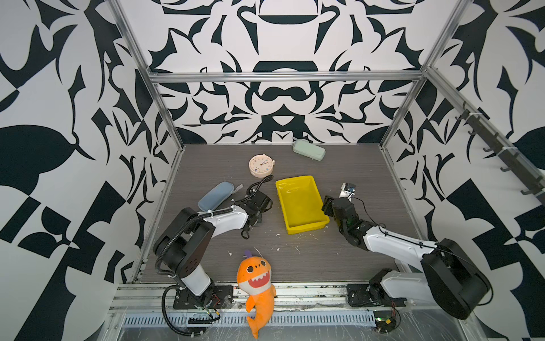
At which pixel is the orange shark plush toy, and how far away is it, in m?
(253, 274), 0.719 m
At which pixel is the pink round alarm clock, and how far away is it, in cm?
(261, 166), 110.7 cm
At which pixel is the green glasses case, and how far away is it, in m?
(316, 153), 1.168 m
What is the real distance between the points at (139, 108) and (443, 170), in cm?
126.5
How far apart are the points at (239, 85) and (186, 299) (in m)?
0.888
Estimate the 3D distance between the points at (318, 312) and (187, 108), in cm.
105.9
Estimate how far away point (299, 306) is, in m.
0.737
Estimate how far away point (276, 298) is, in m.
0.763
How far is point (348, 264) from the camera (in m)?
0.830
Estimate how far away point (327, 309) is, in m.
0.734
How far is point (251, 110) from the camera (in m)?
1.116
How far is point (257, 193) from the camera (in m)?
0.766
